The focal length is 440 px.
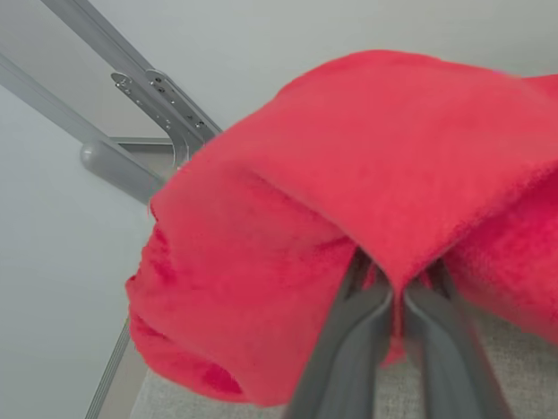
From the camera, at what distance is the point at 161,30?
583 millimetres

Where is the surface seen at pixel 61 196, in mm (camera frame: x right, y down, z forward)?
(-254, -15, 585)

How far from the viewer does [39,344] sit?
568 millimetres

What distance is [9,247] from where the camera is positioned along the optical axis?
541 mm

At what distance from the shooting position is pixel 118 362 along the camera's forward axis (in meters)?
0.655

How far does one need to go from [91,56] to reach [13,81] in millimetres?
128

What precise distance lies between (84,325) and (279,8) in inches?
17.97

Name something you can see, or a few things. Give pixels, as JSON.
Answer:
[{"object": "garment", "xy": [432, 198]}]

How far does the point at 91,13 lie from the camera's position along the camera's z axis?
0.594 m

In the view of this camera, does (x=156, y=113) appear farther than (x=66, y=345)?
Yes

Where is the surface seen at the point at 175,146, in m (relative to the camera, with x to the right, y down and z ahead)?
(-0.165, -0.104, 0.777)

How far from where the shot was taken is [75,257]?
60.1 centimetres

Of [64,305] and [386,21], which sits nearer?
[386,21]

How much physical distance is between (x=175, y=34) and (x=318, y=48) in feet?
0.616

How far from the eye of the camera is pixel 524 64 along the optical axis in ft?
1.387

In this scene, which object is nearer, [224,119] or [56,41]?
[56,41]

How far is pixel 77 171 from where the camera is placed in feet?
1.968

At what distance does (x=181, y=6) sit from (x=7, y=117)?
8.81 inches
